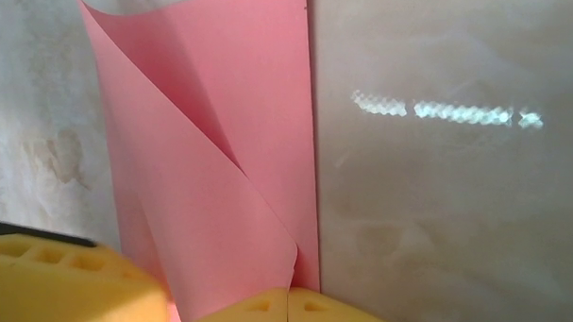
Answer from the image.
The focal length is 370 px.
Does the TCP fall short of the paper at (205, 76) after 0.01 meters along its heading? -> yes
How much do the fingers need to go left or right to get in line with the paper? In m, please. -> 0.022 to the left
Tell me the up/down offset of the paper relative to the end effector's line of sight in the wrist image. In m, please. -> 0.052 up
